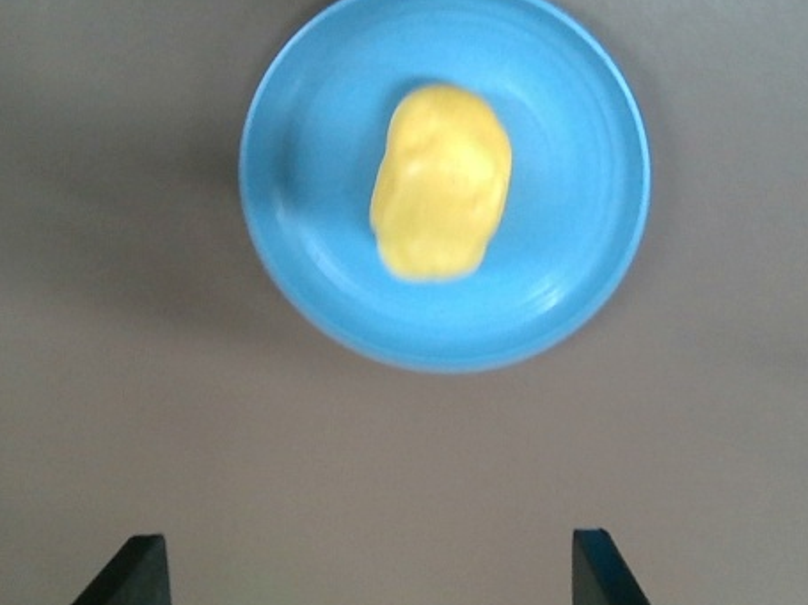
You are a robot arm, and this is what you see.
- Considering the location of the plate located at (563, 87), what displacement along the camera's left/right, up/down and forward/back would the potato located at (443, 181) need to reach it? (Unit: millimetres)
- 56 mm right / 46 mm up / 19 mm forward
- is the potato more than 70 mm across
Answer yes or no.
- no
